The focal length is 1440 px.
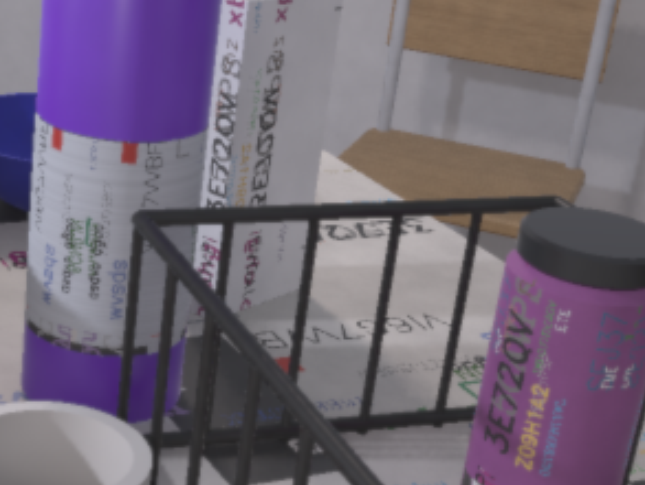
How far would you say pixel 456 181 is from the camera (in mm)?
2724

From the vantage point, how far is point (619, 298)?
63.4 cm

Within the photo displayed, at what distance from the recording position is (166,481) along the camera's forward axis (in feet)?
2.288

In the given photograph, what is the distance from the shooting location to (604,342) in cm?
63.8

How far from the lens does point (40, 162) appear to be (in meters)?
0.710

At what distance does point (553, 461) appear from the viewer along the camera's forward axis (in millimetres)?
658

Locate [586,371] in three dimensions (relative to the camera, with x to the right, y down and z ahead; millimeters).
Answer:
(113, 56, 642)

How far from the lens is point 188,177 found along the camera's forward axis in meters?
0.715

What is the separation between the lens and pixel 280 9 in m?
0.836

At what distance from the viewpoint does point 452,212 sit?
73.9cm
